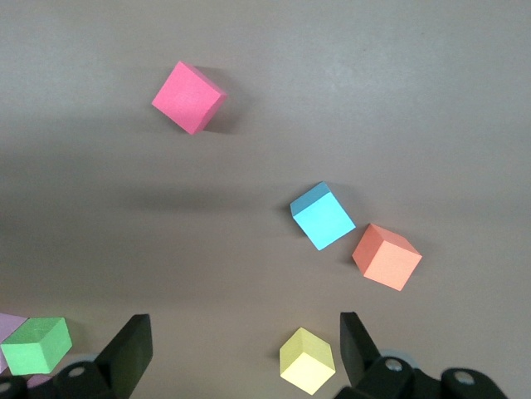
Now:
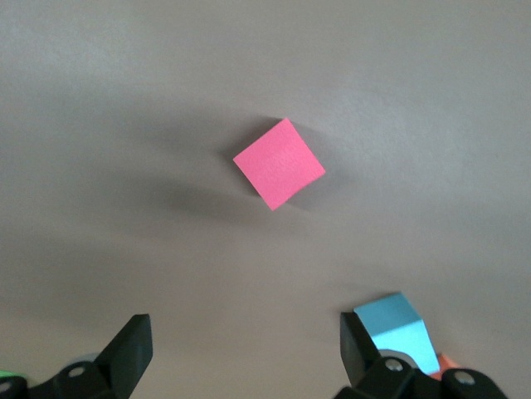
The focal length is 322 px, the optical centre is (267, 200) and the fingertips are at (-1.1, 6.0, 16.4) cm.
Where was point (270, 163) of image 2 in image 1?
[179, 98]
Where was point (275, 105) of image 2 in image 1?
[180, 57]
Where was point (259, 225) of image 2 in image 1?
[191, 152]
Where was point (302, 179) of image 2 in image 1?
[205, 105]
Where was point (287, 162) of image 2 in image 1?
[191, 95]
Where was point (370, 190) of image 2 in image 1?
[272, 104]
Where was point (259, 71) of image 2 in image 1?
[159, 33]
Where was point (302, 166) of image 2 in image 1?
[202, 95]
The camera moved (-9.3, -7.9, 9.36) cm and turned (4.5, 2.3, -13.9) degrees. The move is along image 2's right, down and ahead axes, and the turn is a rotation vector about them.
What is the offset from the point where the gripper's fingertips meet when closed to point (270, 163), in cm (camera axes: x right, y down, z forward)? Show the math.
Same point in image 1: (179, 98)
Lens distortion: small
Without the rotation = (179, 98) rotated by (-4.5, -2.3, 13.9) degrees = (191, 105)
Disparity in x = 191 - 270 = -79 px
Pixels from centre = 191 - 267 = -76 px
Depth = (focal length · move right - pixels from centre · move ahead) / disparity = (322 · (-9.3) - (-76) · 9.36) / (-79) = (-2994.6 - (-711.36)) / (-79) = -2283.24 / (-79) = 28.9 cm
Right of the camera = (x - centre x) · depth / focal length = (270 - 267) · 28.9 / 322 = 0.3 cm
Down from the camera = (y - centre y) · depth / focal length = (163 - 200) · 28.9 / 322 = -3.3 cm
Offset = (right, down, depth) - fingertips = (0.3, -3.3, 28.9) - (-1.1, 6.0, 16.4) = (1.4, -9.3, 12.5) cm
Between the fingers? no
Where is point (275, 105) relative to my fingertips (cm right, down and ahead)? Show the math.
Same point in image 1: (180, 57)
Lens distortion: small
Without the rotation = (180, 57) rotated by (-4.5, -2.3, 13.9) degrees = (202, 67)
Disparity in x = 202 - 275 = -73 px
Pixels from centre = 202 - 267 = -65 px
Depth = (focal length · move right - pixels from centre · move ahead) / disparity = (322 · (-9.3) - (-65) · 9.36) / (-73) = (-2994.6 - (-608.4)) / (-73) = -2386.2 / (-73) = 32.7 cm
Right of the camera = (x - centre x) · depth / focal length = (275 - 267) · 32.7 / 322 = 0.8 cm
Down from the camera = (y - centre y) · depth / focal length = (105 - 200) · 32.7 / 322 = -9.6 cm
Offset = (right, down, depth) - fingertips = (0.8, -9.6, 32.7) - (-1.1, 6.0, 16.4) = (1.9, -15.6, 16.3) cm
Between the fingers? no
